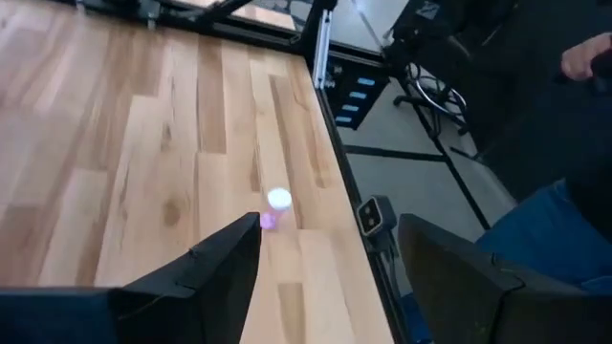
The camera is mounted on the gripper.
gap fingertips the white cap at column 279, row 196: 258 millimeters
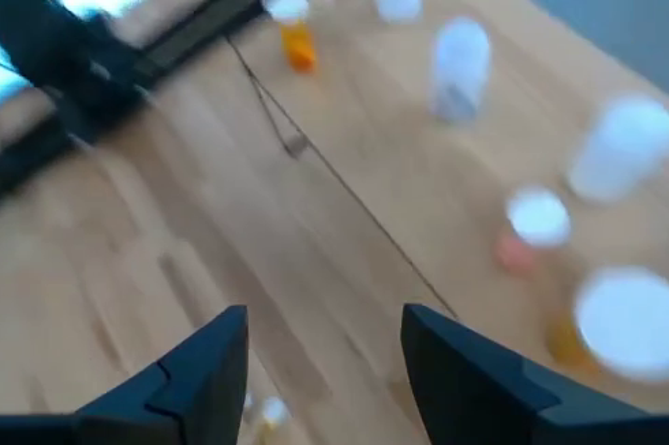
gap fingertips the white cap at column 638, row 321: 163 millimeters
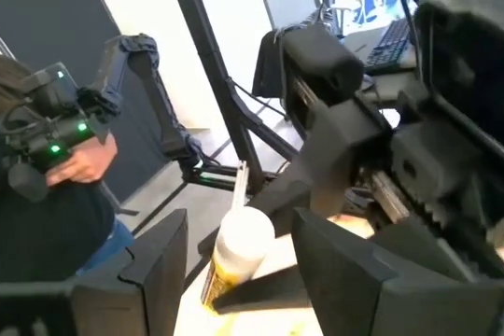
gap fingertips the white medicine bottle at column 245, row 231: 16 millimeters
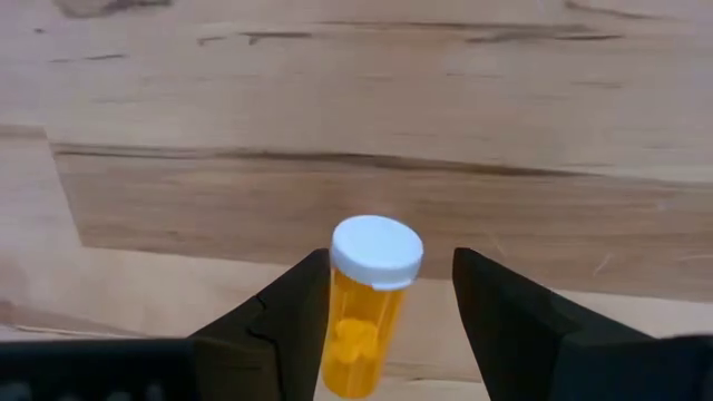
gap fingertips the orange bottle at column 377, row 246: 8 millimeters
